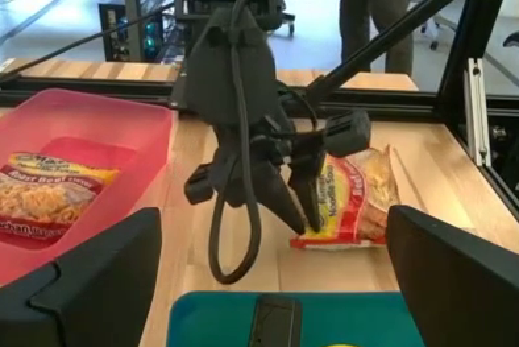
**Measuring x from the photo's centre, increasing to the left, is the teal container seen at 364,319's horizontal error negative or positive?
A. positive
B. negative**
B

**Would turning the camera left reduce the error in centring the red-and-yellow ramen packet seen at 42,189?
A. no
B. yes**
B

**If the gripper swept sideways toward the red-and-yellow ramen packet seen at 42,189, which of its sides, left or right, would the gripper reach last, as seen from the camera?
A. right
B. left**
B

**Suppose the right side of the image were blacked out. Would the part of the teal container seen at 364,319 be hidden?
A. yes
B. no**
A

